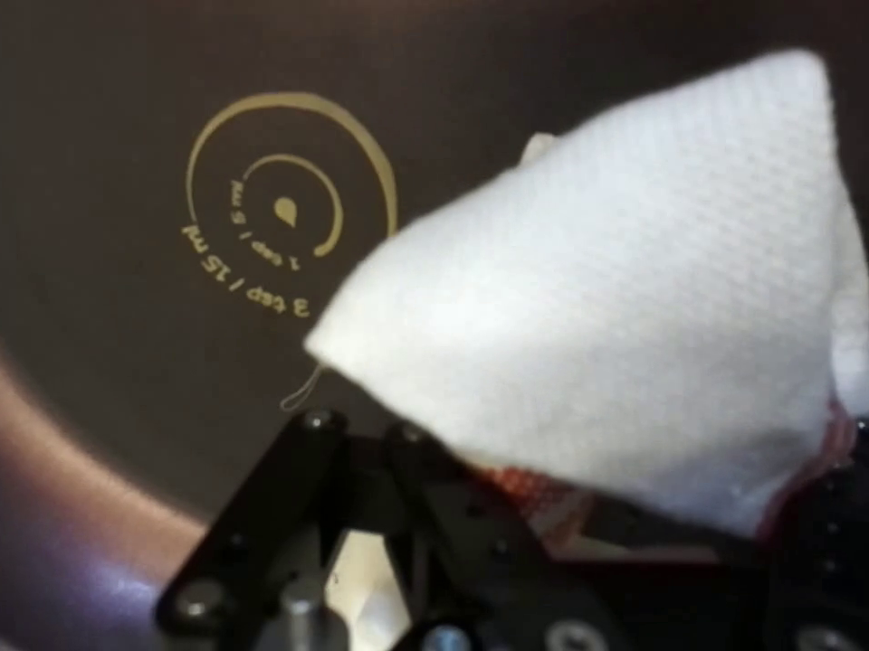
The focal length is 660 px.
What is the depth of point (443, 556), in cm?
9.7
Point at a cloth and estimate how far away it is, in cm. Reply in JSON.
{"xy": [607, 322], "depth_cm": 11.1}
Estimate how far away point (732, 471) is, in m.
0.116
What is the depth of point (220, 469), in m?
0.231
